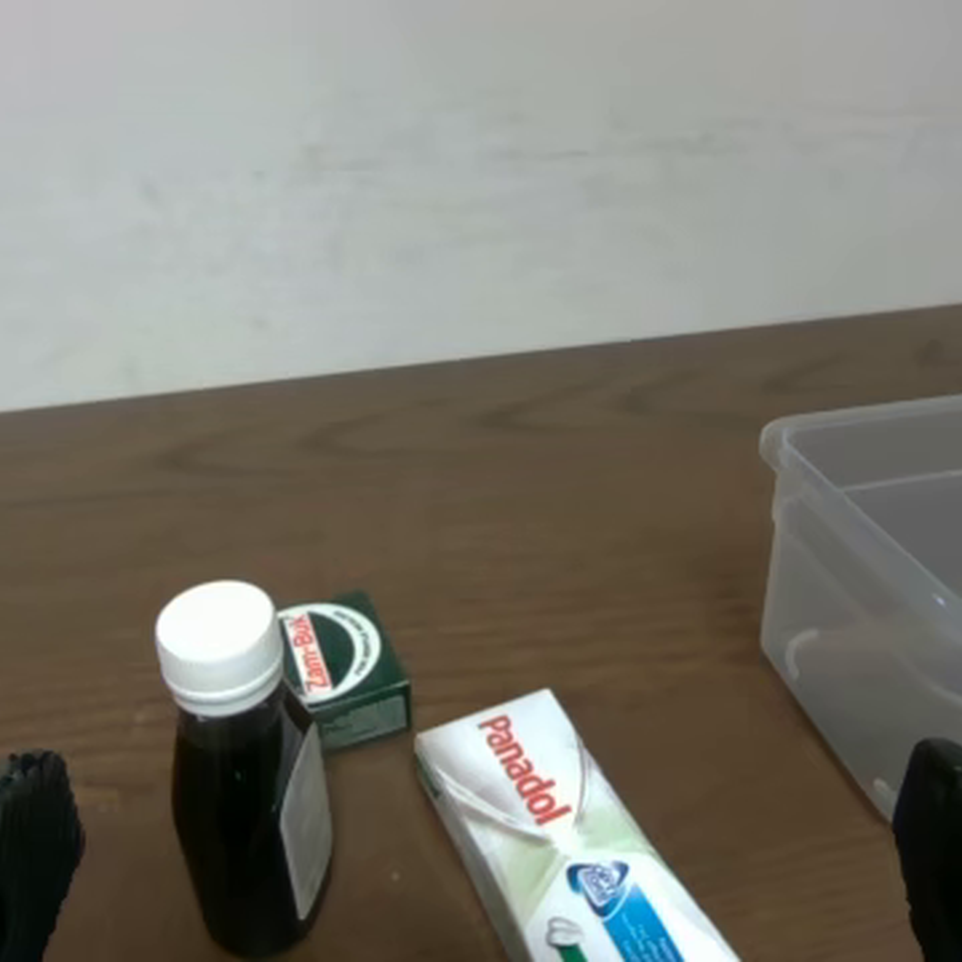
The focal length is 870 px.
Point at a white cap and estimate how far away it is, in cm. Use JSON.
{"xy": [220, 631], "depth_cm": 20.7}
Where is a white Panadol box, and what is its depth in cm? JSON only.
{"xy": [581, 893], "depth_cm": 23.3}
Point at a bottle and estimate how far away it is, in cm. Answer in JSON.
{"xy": [249, 797], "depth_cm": 21.9}
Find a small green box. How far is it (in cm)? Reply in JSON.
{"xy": [348, 682], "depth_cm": 31.3}
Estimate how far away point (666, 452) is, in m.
0.51
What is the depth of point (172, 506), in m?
0.47
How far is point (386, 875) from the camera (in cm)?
27.4
